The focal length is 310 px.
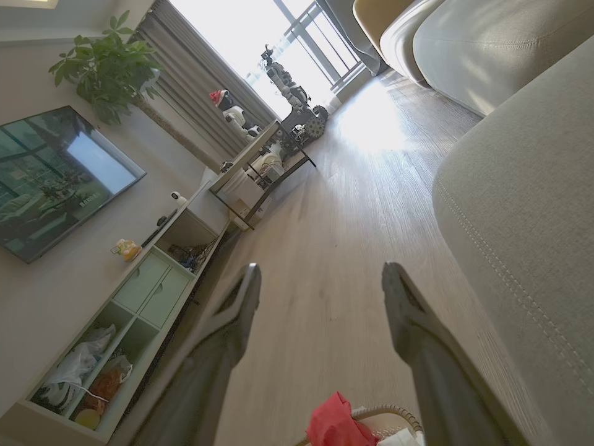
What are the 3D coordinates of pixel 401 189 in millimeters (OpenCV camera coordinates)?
(411, -130, 1183)

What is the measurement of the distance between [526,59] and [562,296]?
53.4 cm

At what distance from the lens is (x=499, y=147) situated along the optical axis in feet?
1.10

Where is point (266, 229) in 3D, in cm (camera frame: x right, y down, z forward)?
(-21.2, 5.1, 224.8)

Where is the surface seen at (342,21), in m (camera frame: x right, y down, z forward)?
(0.457, -2.010, 3.050)

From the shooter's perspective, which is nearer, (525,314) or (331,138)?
(525,314)

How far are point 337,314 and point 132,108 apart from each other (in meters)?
3.04

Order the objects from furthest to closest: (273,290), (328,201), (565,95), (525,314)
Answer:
1. (328,201)
2. (273,290)
3. (565,95)
4. (525,314)

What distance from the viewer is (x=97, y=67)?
8.300ft

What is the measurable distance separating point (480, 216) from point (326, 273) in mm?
901

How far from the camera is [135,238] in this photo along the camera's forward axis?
90.20 inches

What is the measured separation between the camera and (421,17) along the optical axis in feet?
4.77

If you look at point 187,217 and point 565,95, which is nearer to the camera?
point 565,95

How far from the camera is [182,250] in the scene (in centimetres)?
244.4

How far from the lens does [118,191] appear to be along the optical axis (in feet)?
7.65

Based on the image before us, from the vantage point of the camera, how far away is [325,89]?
371.1 cm

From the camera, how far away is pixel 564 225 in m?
0.21

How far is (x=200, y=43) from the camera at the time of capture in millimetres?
3471

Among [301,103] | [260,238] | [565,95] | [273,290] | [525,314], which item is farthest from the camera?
[301,103]

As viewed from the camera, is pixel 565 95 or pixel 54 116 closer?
pixel 565 95

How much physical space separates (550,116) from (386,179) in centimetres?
106.1

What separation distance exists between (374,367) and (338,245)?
0.60 m

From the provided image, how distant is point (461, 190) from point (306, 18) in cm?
384.4
